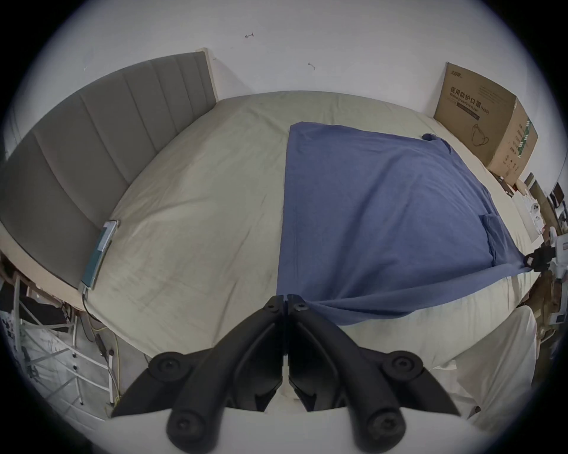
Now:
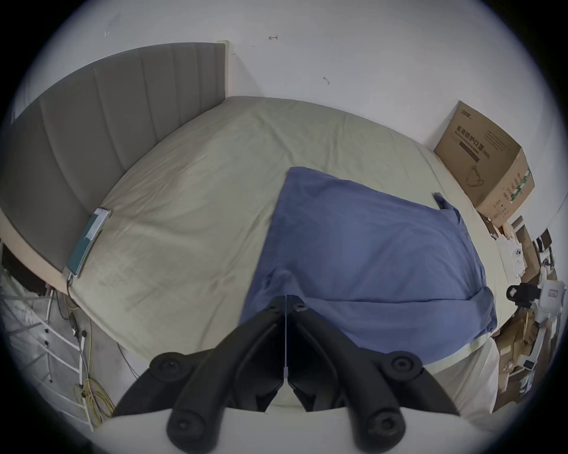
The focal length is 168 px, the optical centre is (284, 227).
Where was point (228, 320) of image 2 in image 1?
[244, 306]
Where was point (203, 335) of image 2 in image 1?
[218, 327]
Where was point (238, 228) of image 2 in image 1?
[245, 210]
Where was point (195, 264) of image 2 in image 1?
[205, 253]
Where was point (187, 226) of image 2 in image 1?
[194, 219]
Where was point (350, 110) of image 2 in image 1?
[342, 90]
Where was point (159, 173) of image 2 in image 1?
[162, 178]
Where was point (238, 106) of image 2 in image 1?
[230, 106]
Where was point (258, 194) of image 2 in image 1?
[261, 176]
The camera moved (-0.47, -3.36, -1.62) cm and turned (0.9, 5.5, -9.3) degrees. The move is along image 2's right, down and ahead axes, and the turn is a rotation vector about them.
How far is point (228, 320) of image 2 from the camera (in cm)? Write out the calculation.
In image 1: (244, 306)
Lens distortion: too large to triangulate
Depth ≈ 17.8 cm
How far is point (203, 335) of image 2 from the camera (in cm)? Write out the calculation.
In image 1: (218, 327)
Lens distortion: too large to triangulate
Depth ≈ 16.1 cm
